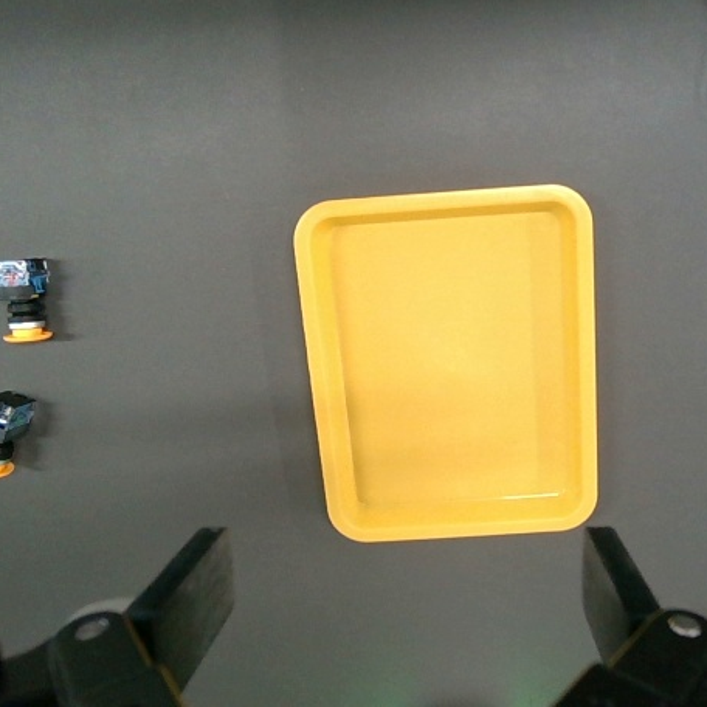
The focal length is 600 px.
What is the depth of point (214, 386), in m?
0.597
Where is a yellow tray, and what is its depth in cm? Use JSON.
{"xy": [450, 327], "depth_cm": 57.7}
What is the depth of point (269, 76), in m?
0.533
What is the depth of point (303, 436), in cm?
60.7
